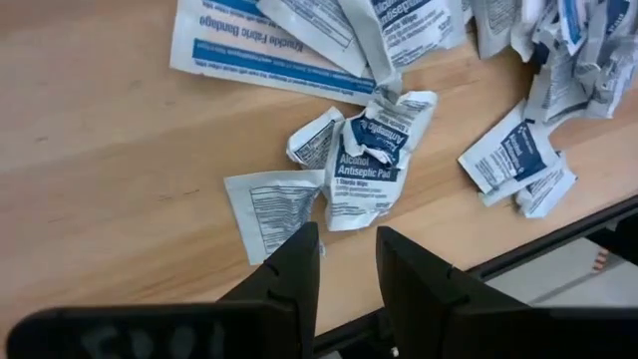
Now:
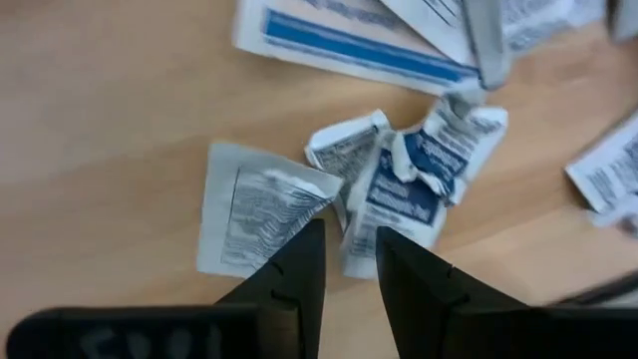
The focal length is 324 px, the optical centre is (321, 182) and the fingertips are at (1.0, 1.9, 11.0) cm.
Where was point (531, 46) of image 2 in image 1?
[412, 63]
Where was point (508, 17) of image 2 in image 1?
[389, 41]
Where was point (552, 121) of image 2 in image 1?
[442, 120]
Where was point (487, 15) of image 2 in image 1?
[373, 39]
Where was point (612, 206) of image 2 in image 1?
[496, 189]
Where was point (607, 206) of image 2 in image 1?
[492, 189]
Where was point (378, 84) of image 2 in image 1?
[293, 94]
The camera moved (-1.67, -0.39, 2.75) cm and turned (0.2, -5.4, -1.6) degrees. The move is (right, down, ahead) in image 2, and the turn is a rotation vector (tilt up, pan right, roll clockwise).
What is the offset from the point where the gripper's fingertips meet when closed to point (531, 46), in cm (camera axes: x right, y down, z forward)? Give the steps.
In image 1: (412, 63)
Lens distortion: small
Corrected for the turn = (412, 63) rotated by (-0.2, 5.4, 1.6) degrees = (449, 64)
Disparity in x = 449 − 531 = -82 px
Pixels from centre = 449 − 321 = 128 px
Depth = (focal length × move right − pixels from centre × move ahead) ÷ disparity = (324 × (-1.67) − 128 × 2.75) ÷ (-82) = (-541.08 − 352) ÷ (-82) = -893.08 ÷ (-82) = 10.9 cm
Right of the camera ≈ 7.2 cm
Down from the camera ≈ -4.7 cm
Offset = (right, down, depth) − fingertips = (7.2, -4.7, 10.9) − (1.0, 1.9, 11.0) = (6.2, -6.6, -0.1) cm
Is that point where the fingertips would close? no
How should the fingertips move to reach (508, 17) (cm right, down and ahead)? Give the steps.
In image 1: (389, 41)
Lens distortion: small
Corrected for the turn = (389, 41) rotated by (-0.2, 5.4, 1.6) degrees = (426, 41)
Disparity in x = 426 − 508 = -82 px
Pixels from centre = 426 − 321 = 105 px
Depth = (focal length × move right − pixels from centre × move ahead) ÷ disparity = (324 × (-1.67) − 105 × 2.75) ÷ (-82) = (-541.08 − 288.75) ÷ (-82) = -829.83 ÷ (-82) = 10.1 cm
Right of the camera = (x − centre x) × depth ÷ focal length = (508 − 321) × 10.1 ÷ 324 = 5.8 cm
Down from the camera = (y − centre y) × depth ÷ focal length = (17 − 182) × 10.1 ÷ 324 = -5.1 cm
Offset = (right, down, depth) − fingertips = (5.8, -5.1, 10.1) − (1.0, 1.9, 11.0) = (4.8, -7.0, -0.9) cm
Is that point where the fingertips would close? no
